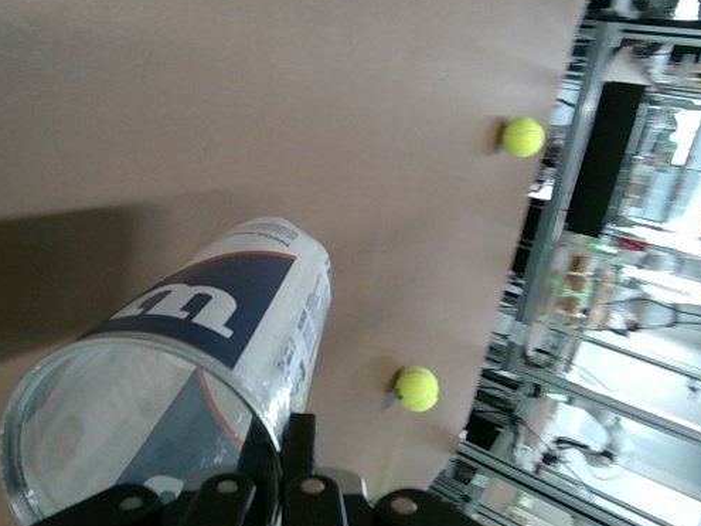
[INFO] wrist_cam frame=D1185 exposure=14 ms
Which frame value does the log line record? The log line records the frame as D1185.
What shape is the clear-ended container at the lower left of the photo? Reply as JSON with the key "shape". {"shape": "cylinder"}
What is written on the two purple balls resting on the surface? The balls are yellow-green, not purple, and no writing can be made out on them.
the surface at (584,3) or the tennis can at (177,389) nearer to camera tennis can at (177,389)
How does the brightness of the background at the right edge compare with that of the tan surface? The background at the right edge has very bright, washed-out areas, while the tan surface is dimmer.
